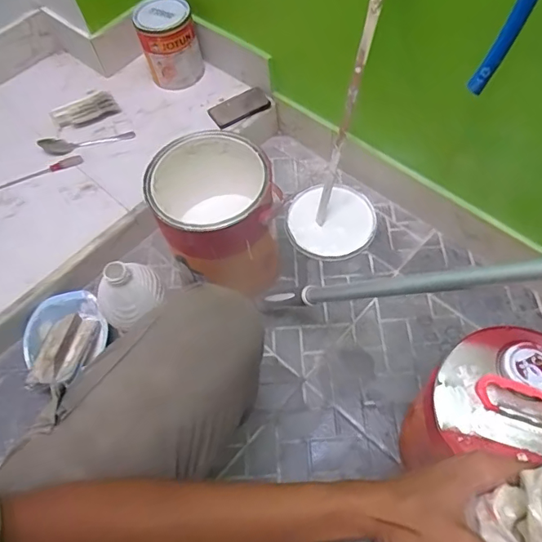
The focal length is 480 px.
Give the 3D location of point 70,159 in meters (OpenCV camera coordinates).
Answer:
(-0.368, -0.205, 0.888)

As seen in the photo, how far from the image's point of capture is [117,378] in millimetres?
411

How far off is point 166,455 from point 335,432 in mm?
365

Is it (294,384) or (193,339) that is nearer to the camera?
(193,339)

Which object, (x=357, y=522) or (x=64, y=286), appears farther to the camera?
(x=64, y=286)

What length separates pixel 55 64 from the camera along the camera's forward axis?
1.020m

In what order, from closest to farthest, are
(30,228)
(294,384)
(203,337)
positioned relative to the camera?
(203,337)
(294,384)
(30,228)

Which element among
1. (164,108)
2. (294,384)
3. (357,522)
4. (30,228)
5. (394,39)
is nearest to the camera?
(357,522)

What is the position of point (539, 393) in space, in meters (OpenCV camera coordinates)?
(0.272, 0.124, 0.483)

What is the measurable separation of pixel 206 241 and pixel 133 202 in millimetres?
280

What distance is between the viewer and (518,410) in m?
0.484

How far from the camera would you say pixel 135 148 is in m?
0.900

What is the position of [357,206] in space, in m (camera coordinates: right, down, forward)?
(0.163, -0.121, 0.888)

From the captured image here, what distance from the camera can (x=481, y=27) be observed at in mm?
631

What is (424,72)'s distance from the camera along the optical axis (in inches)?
27.18

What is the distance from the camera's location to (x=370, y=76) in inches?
28.05

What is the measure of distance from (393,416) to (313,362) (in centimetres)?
14.4

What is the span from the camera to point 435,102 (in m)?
0.717

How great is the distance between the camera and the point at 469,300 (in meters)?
0.799

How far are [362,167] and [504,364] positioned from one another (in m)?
0.469

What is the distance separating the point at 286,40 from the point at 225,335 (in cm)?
89.5

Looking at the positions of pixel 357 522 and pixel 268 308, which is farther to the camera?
pixel 268 308

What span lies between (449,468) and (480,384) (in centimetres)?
16.6
